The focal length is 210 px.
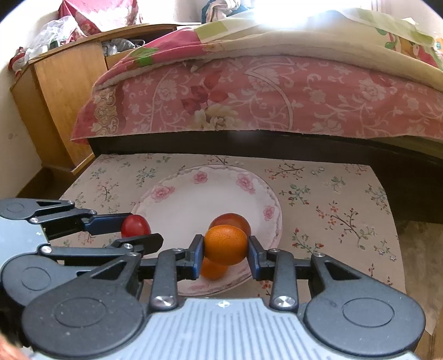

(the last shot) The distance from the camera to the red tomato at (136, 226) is 172 mm.
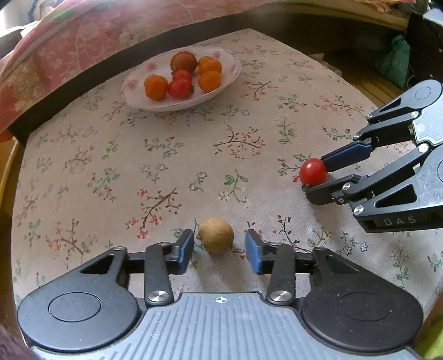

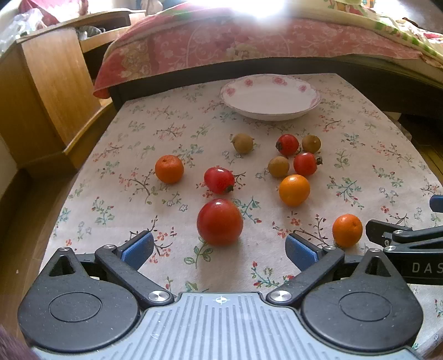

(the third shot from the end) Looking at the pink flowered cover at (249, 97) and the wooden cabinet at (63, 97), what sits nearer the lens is the pink flowered cover.
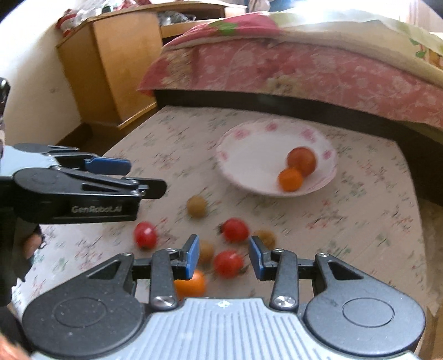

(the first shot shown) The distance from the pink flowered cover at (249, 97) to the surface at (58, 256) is 295 mm.
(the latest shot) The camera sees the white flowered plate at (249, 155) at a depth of 322 mm.
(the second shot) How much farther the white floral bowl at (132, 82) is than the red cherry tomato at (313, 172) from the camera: 107 mm.
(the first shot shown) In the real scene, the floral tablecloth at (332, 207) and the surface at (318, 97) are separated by 152 mm, point to point.
